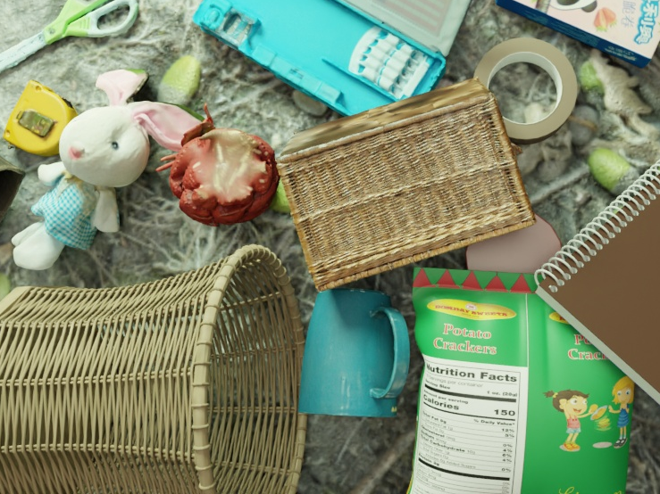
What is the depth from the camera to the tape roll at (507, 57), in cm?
74.6
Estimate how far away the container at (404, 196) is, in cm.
68.1
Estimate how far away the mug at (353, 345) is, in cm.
68.9
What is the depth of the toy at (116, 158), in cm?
72.5
